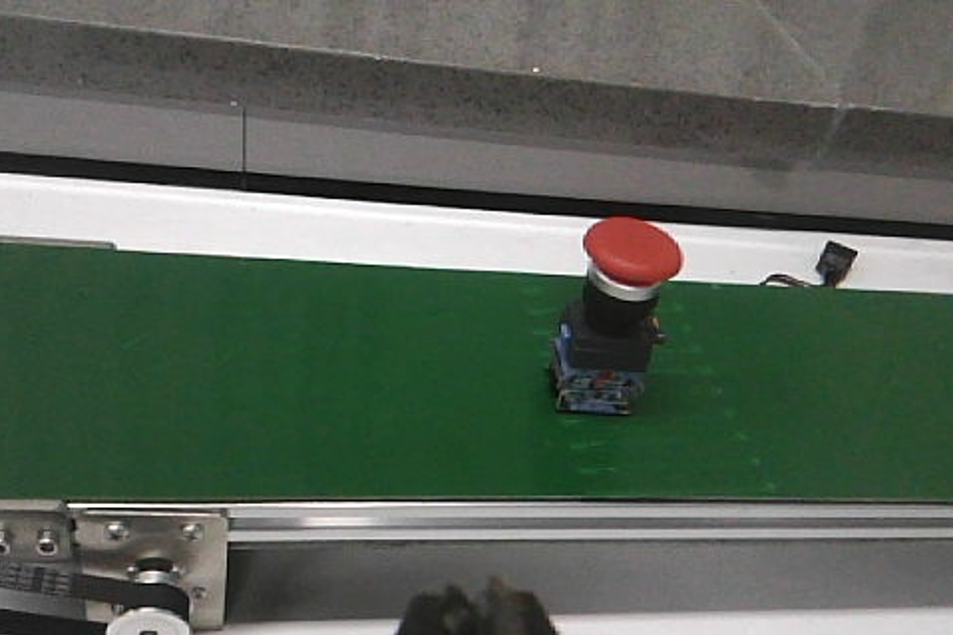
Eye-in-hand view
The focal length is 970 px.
Taking the green conveyor belt near [42, 373] as reference, the red button near [635, 253] appears on the right side in the photo.
the on-screen vertical direction for getting the green conveyor belt near [42, 373] to the red button near [635, 253] is up
